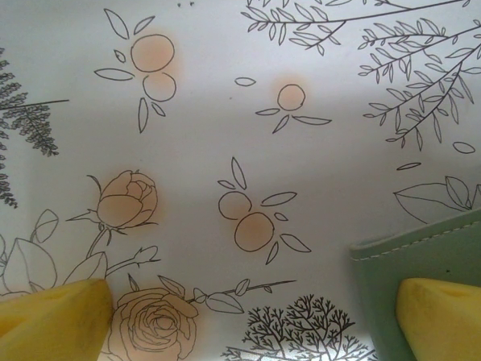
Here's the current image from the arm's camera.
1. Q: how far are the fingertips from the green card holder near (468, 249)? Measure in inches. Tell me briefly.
The fingertips are 2.3 inches from the green card holder near (468, 249).
